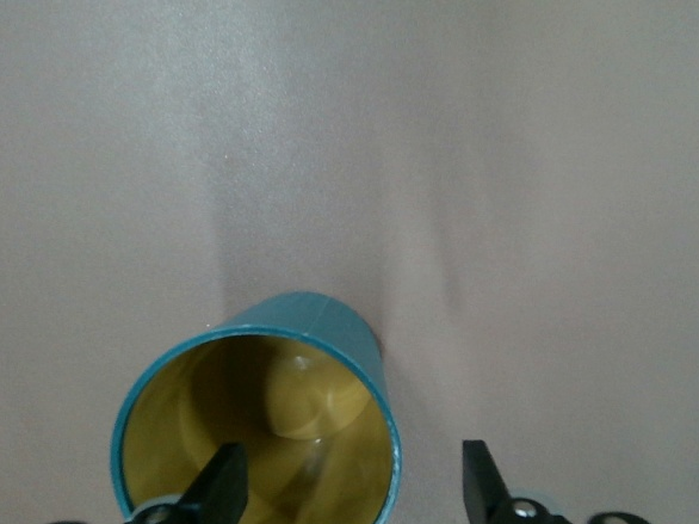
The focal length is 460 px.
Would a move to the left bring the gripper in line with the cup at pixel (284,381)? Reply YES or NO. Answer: YES
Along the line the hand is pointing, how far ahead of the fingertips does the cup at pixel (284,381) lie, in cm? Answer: Approximately 5.7 cm
